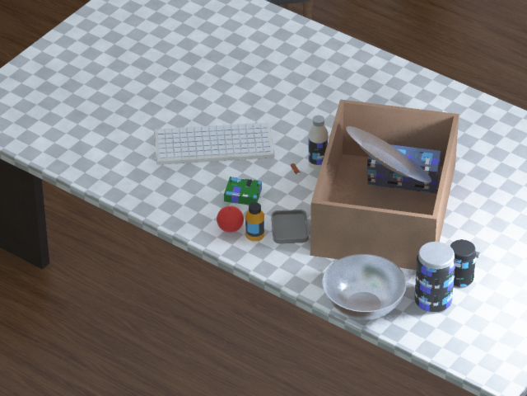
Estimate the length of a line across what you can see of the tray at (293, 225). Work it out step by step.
Actual size ≈ 8.7 cm
Edges: (271, 227), (307, 225)
Size in pixels = √((307 - 271)² + (227 - 225)²) = 36 px
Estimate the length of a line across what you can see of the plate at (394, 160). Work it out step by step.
Actual size ≈ 23.6 cm
Edges: (346, 128), (427, 182)
Size in pixels = √((427 - 346)² + (182 - 128)²) = 97 px
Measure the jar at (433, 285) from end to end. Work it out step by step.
Actual size ≈ 16.6 cm
Edges: (432, 311), (437, 242)
Size in pixels = √((437 - 432)² + (311 - 242)²) = 69 px
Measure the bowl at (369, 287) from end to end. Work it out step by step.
Actual size ≈ 19.1 cm
Edges: (324, 287), (405, 287)
Size in pixels = 405 - 324 = 81 px
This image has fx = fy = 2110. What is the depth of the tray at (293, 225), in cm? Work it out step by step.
Depth = focal length × actual size / size in pixels = 2110 × 8.7 / 36 = 509.9 cm
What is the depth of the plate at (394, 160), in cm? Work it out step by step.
Depth = focal length × actual size / size in pixels = 2110 × 23.6 / 97 = 513.4 cm
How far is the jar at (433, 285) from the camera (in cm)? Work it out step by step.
Depth = focal length × actual size / size in pixels = 2110 × 16.6 / 69 = 507.6 cm
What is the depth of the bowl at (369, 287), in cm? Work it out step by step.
Depth = focal length × actual size / size in pixels = 2110 × 19.1 / 81 = 497.5 cm
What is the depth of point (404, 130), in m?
5.307
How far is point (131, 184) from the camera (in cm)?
531.5
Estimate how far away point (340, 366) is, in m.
6.135
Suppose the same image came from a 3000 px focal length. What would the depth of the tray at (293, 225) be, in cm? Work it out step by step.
Depth = focal length × actual size / size in pixels = 3000 × 8.7 / 36 = 725.0 cm
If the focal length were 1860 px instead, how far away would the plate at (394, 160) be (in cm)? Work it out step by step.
Depth = focal length × actual size / size in pixels = 1860 × 23.6 / 97 = 452.5 cm
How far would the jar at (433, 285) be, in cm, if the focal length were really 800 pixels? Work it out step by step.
Depth = focal length × actual size / size in pixels = 800 × 16.6 / 69 = 192.5 cm
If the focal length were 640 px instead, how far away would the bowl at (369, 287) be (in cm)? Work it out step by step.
Depth = focal length × actual size / size in pixels = 640 × 19.1 / 81 = 150.9 cm
